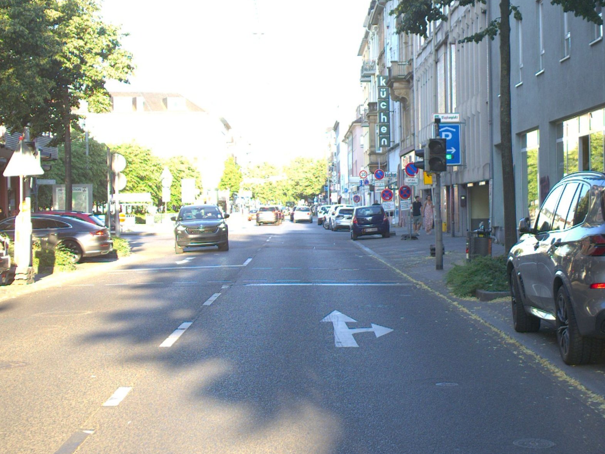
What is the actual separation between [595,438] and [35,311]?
12.6 m

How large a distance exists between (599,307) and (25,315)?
1012cm

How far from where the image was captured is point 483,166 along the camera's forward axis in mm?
49017

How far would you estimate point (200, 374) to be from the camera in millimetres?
11699

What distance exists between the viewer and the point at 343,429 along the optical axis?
8929 millimetres

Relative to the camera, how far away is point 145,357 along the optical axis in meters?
13.1

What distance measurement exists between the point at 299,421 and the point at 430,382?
2.40m

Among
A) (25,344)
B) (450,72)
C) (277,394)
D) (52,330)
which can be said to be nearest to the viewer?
(277,394)

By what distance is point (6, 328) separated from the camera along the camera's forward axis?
1702 cm

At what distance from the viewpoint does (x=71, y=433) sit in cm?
868

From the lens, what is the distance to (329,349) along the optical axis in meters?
13.8

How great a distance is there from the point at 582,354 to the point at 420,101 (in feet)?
212

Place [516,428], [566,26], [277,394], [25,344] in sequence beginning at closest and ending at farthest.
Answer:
[516,428] → [277,394] → [25,344] → [566,26]

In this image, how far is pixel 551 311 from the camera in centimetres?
1392

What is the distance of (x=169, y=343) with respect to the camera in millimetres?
14256

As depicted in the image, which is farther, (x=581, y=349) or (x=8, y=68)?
(x=8, y=68)

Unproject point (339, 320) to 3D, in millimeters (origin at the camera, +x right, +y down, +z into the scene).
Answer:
(472, 1201, 17052)

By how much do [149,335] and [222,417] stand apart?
6.23 metres

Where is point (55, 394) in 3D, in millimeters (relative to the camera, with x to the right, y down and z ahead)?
(-2010, 1352, 10822)

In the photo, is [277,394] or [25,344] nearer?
[277,394]

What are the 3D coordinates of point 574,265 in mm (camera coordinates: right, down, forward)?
(2430, 344, 11812)

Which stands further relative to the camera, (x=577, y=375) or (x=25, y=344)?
(x=25, y=344)

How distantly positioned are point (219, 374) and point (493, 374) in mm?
2466
